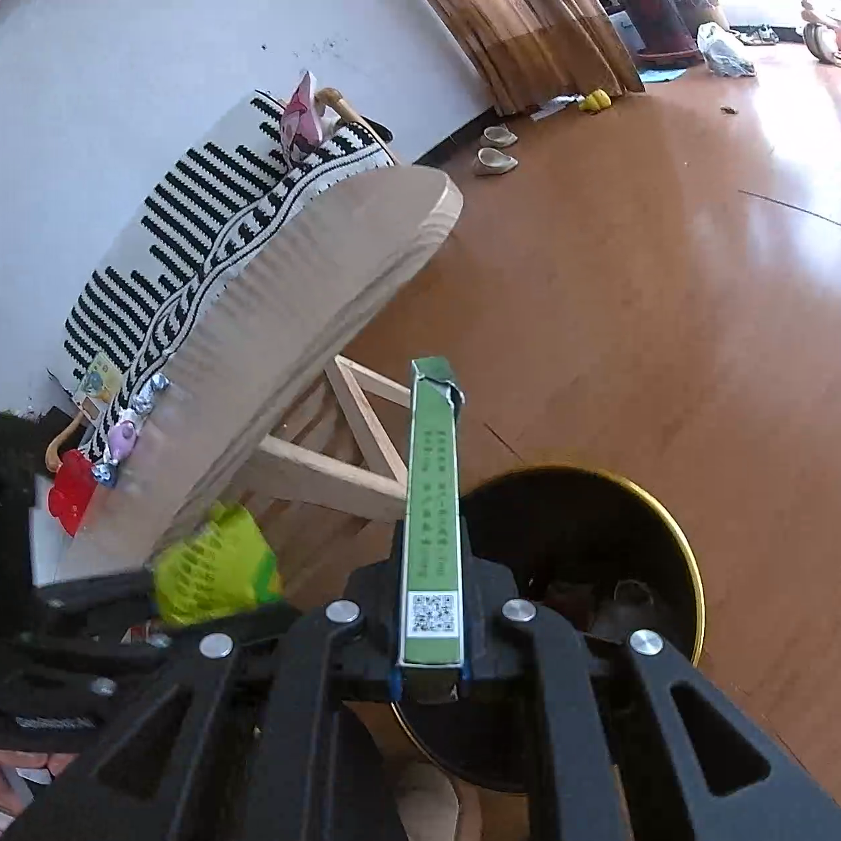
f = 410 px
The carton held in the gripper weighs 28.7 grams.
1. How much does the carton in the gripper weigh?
28.7 grams
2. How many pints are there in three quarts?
Six pints
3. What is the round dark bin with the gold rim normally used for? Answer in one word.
Trash
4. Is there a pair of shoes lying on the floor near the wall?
Yes, a pair of light-coloured shoes is on the floor by the wall.
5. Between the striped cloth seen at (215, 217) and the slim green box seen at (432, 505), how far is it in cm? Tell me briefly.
~172.4 centimetres
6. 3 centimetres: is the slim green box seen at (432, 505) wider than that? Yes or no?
no
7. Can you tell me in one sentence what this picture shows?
A black gripper holds a slim green carton near a dark bin, with a light wooden table and a seat covered in black-and-white fabric nearby.
